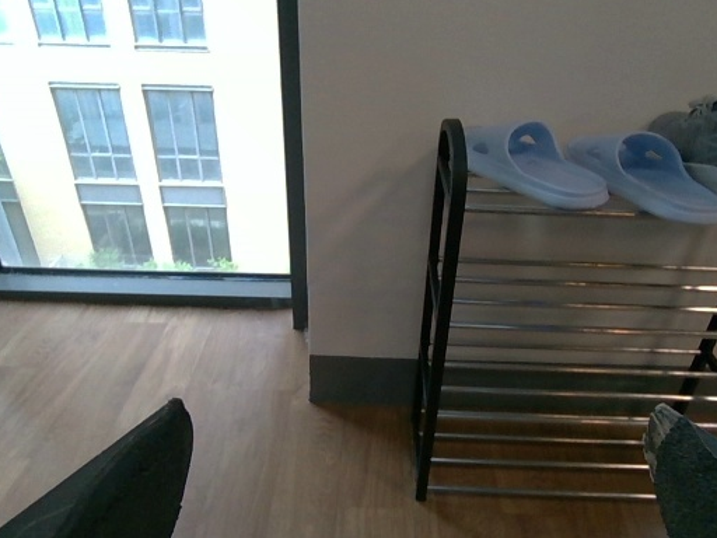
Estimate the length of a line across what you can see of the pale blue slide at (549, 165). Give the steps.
Real size: about 17.5 cm
Edges: (465, 130), (607, 190)
Size in the image = sqrt((607 - 465)^2 + (190 - 130)^2) = 154 px
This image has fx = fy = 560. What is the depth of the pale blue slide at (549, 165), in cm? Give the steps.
Depth = focal length * real size / size in the image = 560 * 17.5 / 154 = 63.6 cm
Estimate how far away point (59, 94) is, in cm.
128.3
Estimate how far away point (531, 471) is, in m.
0.856
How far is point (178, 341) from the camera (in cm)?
119.3
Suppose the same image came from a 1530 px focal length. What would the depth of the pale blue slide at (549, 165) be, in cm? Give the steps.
Depth = focal length * real size / size in the image = 1530 * 17.5 / 154 = 173.9 cm
